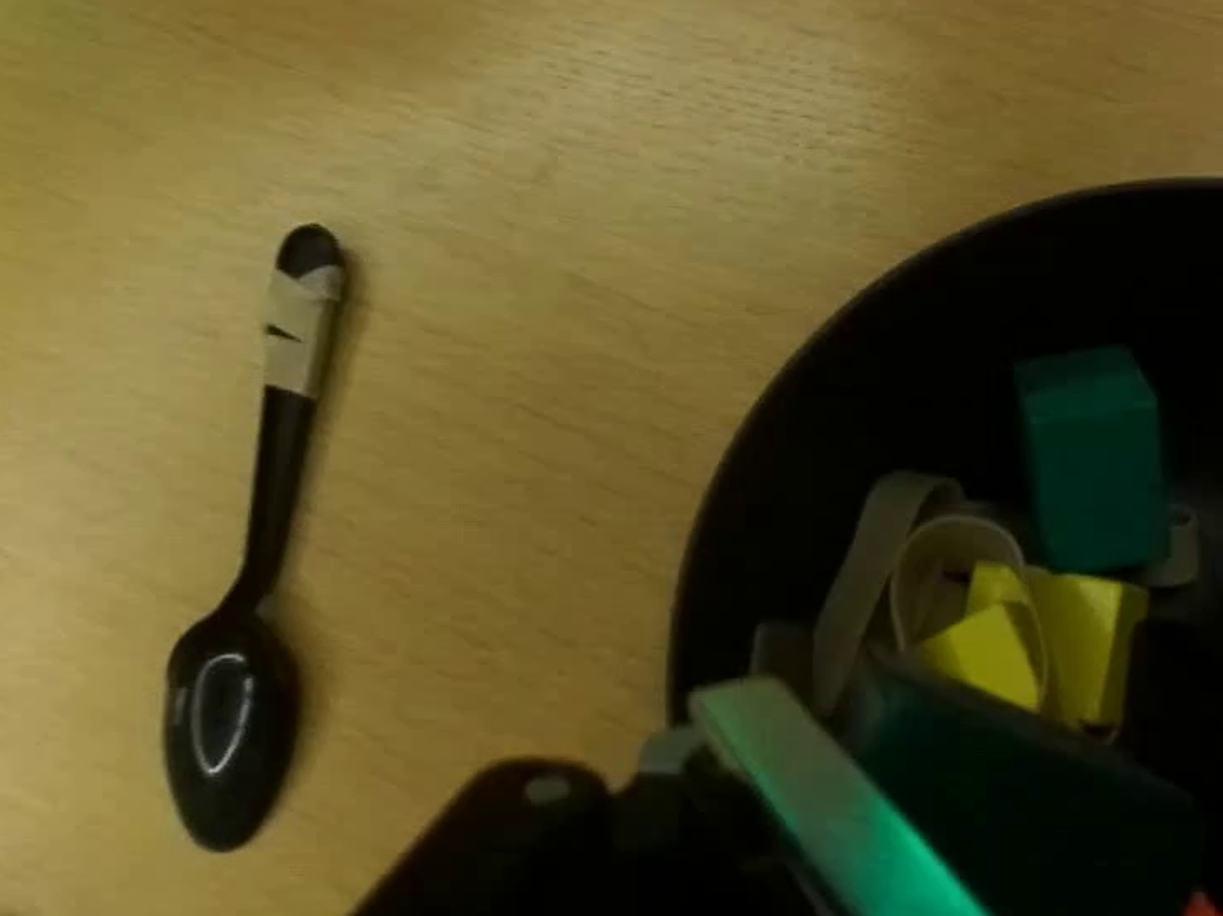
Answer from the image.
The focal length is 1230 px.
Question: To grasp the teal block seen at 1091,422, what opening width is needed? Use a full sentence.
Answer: The width of the teal block seen at 1091,422 is 0.9 inches.

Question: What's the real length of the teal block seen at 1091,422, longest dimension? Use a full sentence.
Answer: The object referred to as the teal block seen at 1091,422 is roughly 1.7 inches long.

